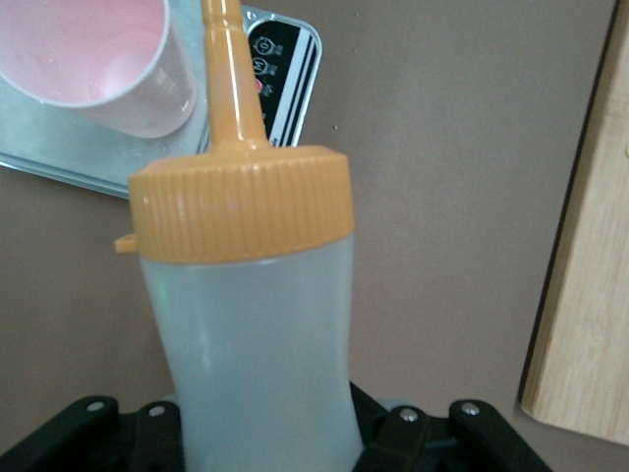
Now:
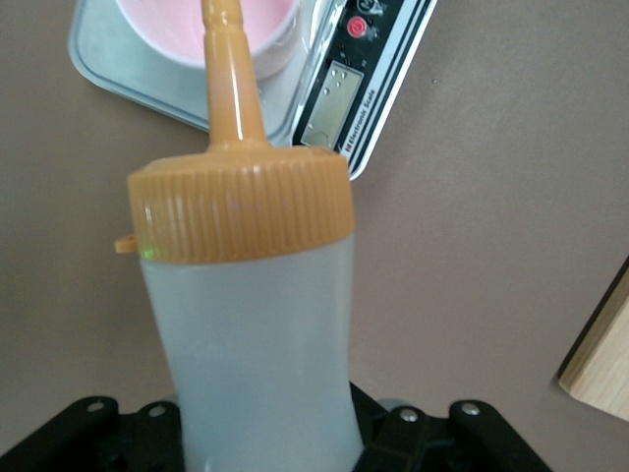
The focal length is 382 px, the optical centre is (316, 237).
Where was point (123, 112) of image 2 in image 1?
[33, 190]
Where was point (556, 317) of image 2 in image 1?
[500, 336]
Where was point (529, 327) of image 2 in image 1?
[477, 352]
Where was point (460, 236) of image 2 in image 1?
[388, 268]
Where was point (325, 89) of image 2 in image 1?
hidden
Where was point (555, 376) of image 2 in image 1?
[516, 401]
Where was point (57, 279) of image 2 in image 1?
out of view
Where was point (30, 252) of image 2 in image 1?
out of view
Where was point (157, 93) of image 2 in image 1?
[62, 162]
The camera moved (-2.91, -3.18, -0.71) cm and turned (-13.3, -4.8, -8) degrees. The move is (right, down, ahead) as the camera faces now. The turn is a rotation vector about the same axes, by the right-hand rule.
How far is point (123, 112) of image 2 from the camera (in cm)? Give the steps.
In image 1: (33, 190)
Lens distortion: small
Corrected for the turn = (33, 190) rotated by (13.3, 4.8, 8) degrees = (78, 63)
Parallax in y = 63 - 112 = -49 px
Pixels from centre = 63 - 237 = -174 px
Depth = (focal length × move down - pixels from centre × move ahead) / parallax = (382 × (-3.18) - (-174) × (-0.71)) / (-49) = (-1214.76 - 123.54) / (-49) = -1338.3 / (-49) = 27.3 cm
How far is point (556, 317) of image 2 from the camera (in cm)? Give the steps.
In image 1: (500, 336)
Lens distortion: small
Corrected for the turn = (500, 336) rotated by (13.3, 4.8, 8) degrees = (523, 274)
Parallax in y = 274 - 317 = -43 px
Pixels from centre = 274 - 237 = 37 px
Depth = (focal length × move down - pixels from centre × move ahead) / parallax = (382 × (-3.18) - 37 × (-0.71)) / (-43) = (-1214.76 - (-26.27)) / (-43) = -1188.49 / (-43) = 27.6 cm
